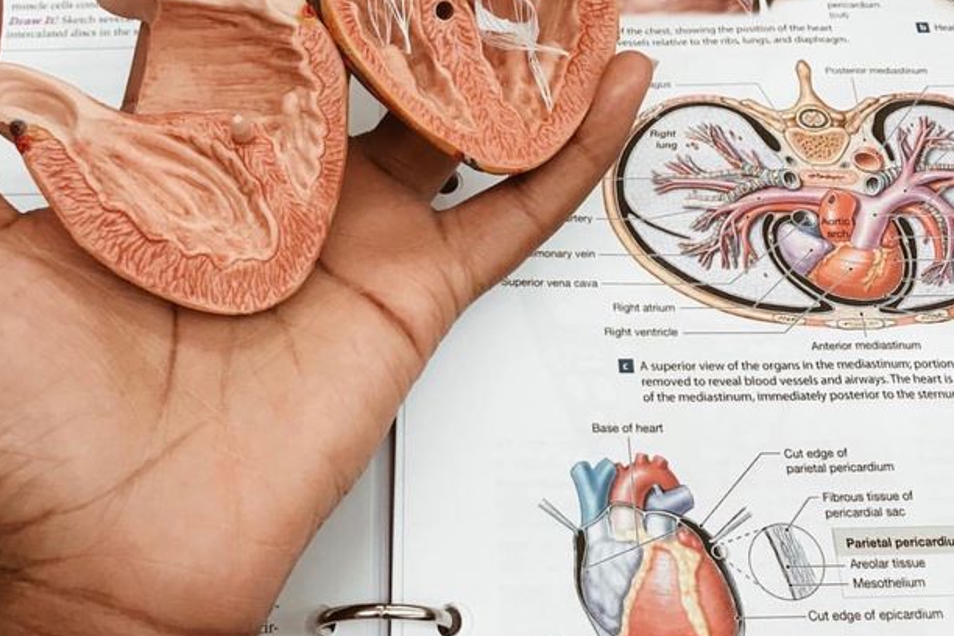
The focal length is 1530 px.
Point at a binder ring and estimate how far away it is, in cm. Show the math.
Location: (388, 613)
Edge pixels: (315, 618), (460, 616)
Size in the image = √((460 − 315)² + (618 − 616)²) = 145 px
Physical size ≈ 3.8 cm
Distance from the camera = focal length × physical size ÷ size in the image = 1530 × 3.8 ÷ 145 = 40.1 cm
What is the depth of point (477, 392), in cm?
43.5
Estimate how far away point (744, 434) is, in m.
0.430
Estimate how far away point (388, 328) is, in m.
0.406
